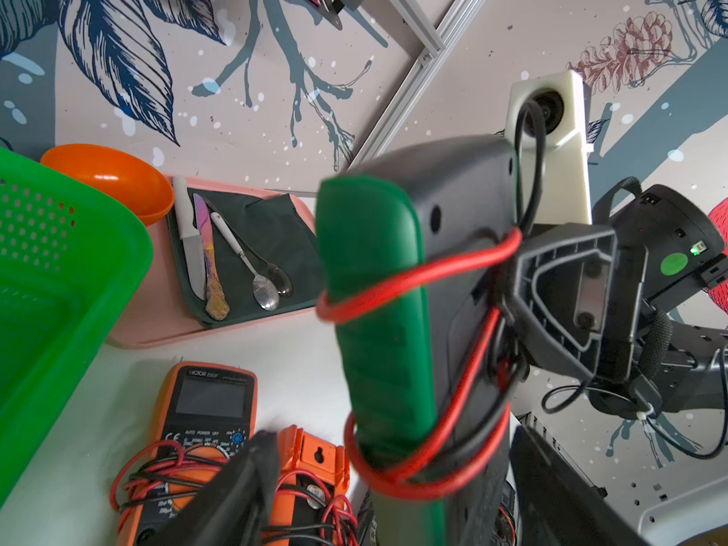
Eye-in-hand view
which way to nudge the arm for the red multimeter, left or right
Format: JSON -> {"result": "left"}
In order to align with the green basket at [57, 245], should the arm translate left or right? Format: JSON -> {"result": "left"}
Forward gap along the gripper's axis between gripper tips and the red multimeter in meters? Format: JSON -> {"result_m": 0.132}
